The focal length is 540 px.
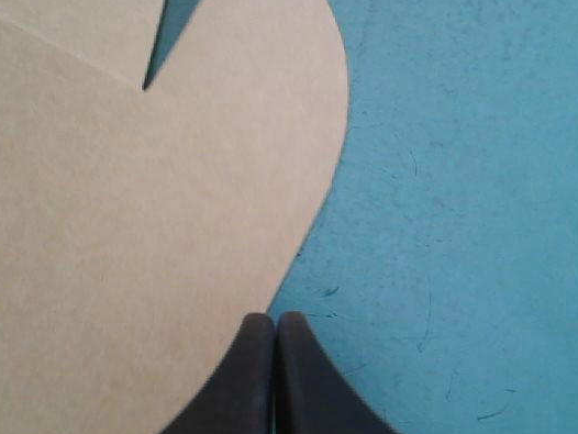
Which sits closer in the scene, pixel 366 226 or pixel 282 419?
pixel 282 419

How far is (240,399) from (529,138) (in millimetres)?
234

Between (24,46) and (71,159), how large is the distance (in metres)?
0.062

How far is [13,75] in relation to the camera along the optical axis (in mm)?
251

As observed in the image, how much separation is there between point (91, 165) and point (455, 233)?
171 millimetres

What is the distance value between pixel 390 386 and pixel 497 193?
0.103 meters

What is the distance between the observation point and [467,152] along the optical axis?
0.267m

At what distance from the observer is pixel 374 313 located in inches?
9.84

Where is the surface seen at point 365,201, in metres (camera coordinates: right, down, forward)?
(0.036, -0.007, 0.260)

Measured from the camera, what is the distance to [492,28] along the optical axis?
0.281m

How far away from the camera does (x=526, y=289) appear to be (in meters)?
0.256

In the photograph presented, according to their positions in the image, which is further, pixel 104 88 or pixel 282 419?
pixel 104 88

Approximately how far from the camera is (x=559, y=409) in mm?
246

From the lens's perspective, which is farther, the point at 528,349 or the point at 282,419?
the point at 528,349

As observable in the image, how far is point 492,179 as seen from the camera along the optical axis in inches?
10.44

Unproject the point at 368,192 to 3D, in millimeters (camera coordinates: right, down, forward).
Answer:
(38, -12, 261)

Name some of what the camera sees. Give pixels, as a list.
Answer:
- board [81, 247]

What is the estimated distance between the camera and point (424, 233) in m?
0.258
